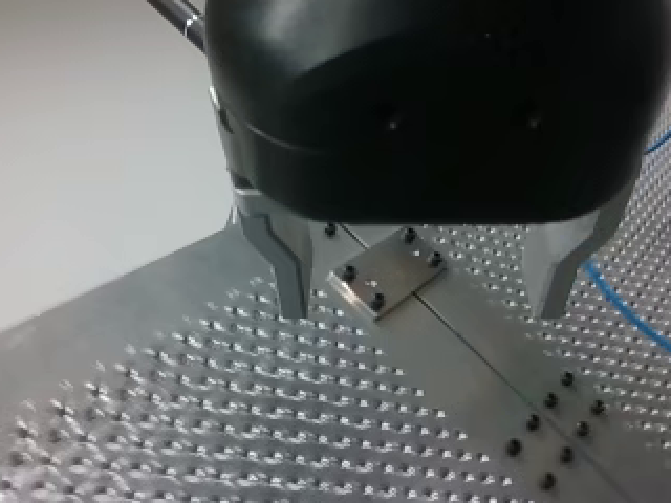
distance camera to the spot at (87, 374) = 0.363 metres
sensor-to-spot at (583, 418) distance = 0.465 metres
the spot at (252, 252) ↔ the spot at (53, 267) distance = 0.128 metres
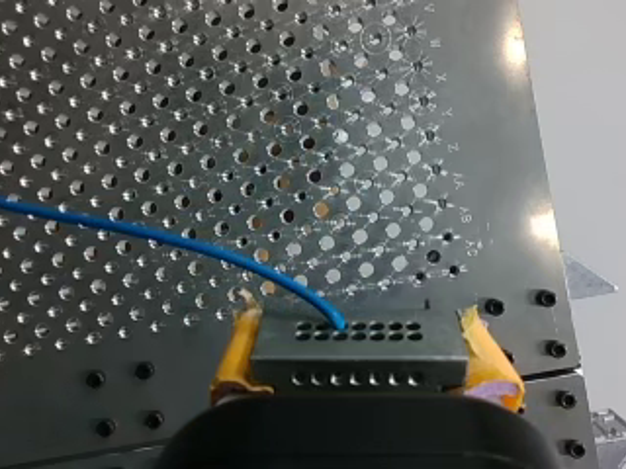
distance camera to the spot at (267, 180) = 0.349 metres
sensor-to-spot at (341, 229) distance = 0.346 metres
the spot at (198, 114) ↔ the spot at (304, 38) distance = 0.076 metres
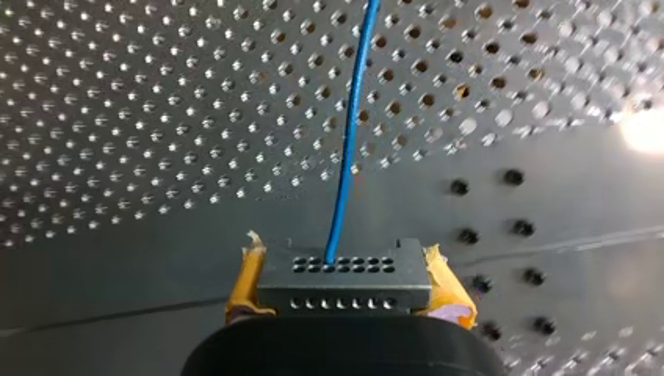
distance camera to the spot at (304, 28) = 0.288 metres
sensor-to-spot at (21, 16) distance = 0.334 metres
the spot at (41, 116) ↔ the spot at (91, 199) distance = 0.070 metres
